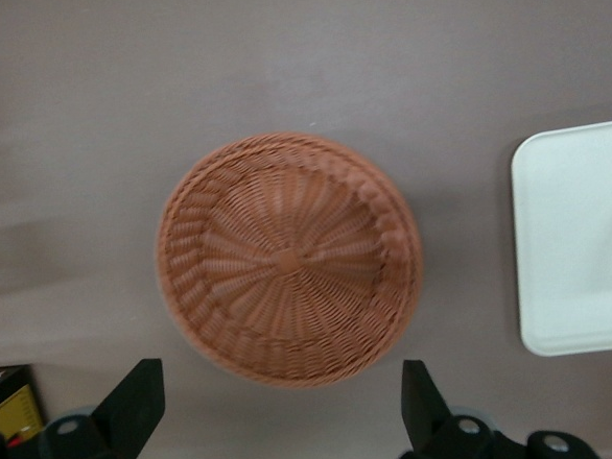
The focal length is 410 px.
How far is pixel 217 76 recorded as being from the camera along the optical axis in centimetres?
45.9

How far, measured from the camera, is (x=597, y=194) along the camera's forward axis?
439 mm

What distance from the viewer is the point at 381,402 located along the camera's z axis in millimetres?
527

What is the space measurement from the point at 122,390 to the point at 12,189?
20.26 inches

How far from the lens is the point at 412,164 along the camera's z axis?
0.46m

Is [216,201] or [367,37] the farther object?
[216,201]

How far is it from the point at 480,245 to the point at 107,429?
1.452 feet

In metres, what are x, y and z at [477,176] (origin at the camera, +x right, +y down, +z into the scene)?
(0.194, -0.059, 0.452)

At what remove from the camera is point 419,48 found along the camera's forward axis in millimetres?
430

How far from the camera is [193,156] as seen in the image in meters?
0.48

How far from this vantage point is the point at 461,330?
0.49 meters

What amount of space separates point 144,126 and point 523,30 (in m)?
0.43

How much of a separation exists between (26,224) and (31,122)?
0.13 m

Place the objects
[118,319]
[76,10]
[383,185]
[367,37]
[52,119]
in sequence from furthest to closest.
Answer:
[118,319]
[52,119]
[76,10]
[367,37]
[383,185]

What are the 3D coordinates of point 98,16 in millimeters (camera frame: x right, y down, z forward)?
(-232, -239, 460)

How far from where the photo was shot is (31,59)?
1.573 ft

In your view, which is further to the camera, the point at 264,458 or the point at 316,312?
the point at 264,458

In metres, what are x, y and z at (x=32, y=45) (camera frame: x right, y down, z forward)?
(-0.314, -0.212, 0.476)

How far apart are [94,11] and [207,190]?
23.7 centimetres

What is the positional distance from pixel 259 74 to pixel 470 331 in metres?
0.39

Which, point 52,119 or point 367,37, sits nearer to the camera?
point 367,37

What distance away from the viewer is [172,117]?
0.47 metres

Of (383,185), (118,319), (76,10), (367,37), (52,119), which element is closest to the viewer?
(383,185)
